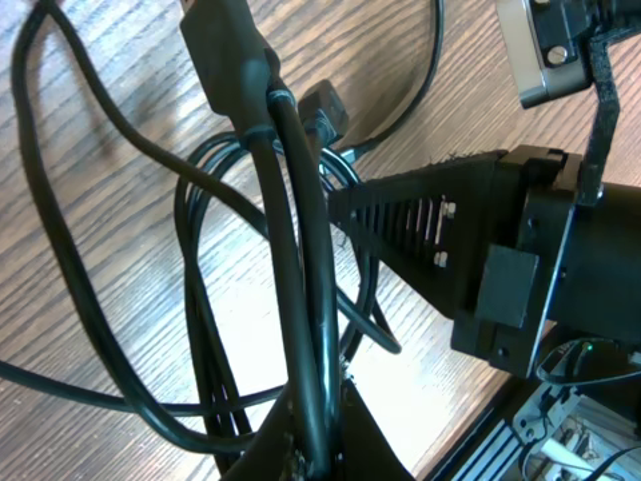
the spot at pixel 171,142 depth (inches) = 8.6
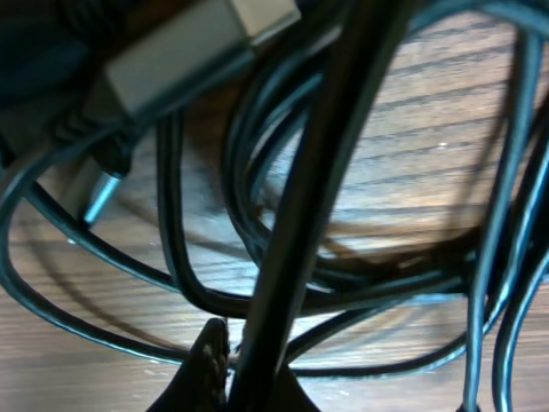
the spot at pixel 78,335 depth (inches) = 5.6
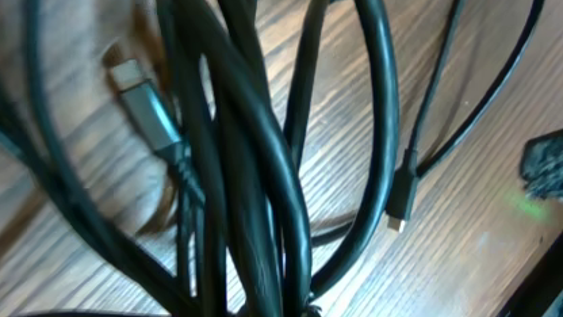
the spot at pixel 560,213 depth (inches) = 14.1
